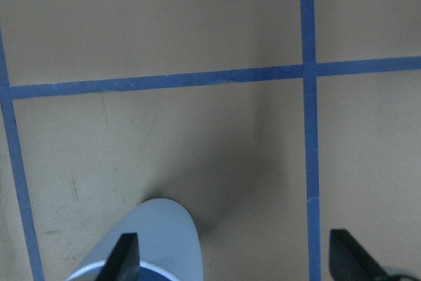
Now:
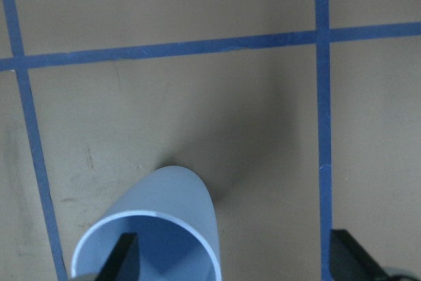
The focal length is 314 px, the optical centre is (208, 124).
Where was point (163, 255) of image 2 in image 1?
out of view
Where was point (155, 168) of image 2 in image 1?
[142, 200]
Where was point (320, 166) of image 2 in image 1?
[308, 199]
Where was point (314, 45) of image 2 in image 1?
[301, 78]
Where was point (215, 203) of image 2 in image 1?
[203, 236]
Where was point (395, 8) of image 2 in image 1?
[381, 44]
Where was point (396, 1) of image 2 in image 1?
[381, 36]
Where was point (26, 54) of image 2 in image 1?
[11, 85]
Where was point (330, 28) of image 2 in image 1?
[317, 62]
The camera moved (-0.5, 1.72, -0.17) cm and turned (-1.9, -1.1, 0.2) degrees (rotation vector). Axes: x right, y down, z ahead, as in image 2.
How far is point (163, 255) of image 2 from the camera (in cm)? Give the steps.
Match in image 1: out of view, so can't triangulate
Depth by eye ≈ 23.0 cm
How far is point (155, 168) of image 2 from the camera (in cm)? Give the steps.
Match in image 1: (142, 200)
Lens distortion: small
With the camera's turn undone = (142, 200) rotated by (1.9, 1.1, -0.2) degrees = (149, 189)
Disparity in y = 189 − 168 = 21 px
Pixels from centre = 189 − 124 = 65 px
Depth = (focal length × move down − pixels from centre × move ahead) ÷ disparity = (314 × 1.72 − 65 × (-0.17)) ÷ 21 = (540.08 − (-11.05)) ÷ 21 = 551.13 ÷ 21 = 26.2 cm
